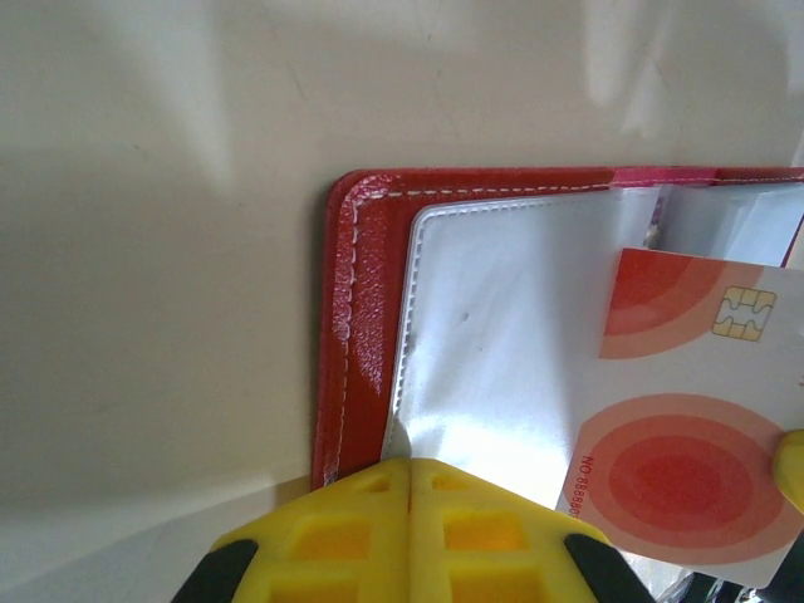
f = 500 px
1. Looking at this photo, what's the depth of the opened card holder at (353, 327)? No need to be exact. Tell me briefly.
The opened card holder at (353, 327) sits about 7 centimeters away.
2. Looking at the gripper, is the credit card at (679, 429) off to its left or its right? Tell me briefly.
Pretty sure it's right.
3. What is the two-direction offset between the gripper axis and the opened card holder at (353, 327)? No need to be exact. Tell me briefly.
Correction is 1 centimeter left and 4 centimeters up.
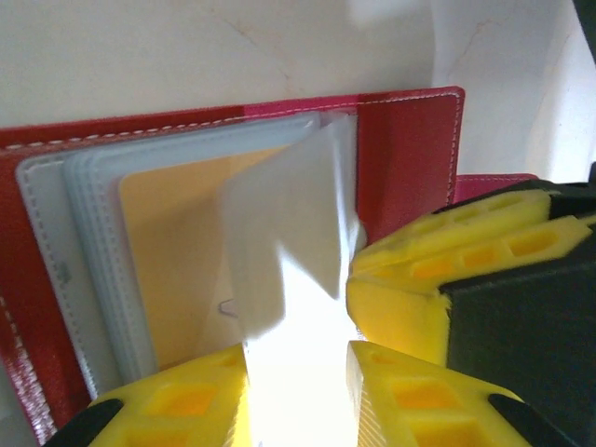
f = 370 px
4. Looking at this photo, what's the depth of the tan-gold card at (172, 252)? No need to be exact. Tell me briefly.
The tan-gold card at (172, 252) sits about 8 centimeters away.
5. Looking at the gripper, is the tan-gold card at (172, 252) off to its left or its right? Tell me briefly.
Pretty sure it's left.
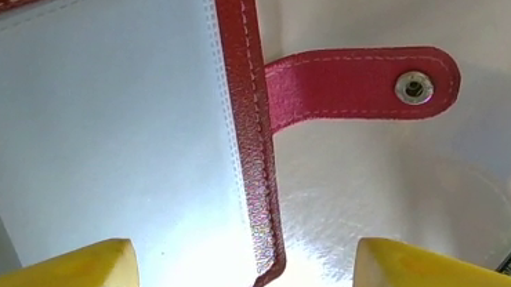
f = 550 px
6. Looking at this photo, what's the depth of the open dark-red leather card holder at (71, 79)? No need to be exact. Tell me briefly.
The open dark-red leather card holder at (71, 79) sits about 9 centimeters away.
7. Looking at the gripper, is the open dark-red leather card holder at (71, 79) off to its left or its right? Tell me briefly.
Pretty sure it's left.
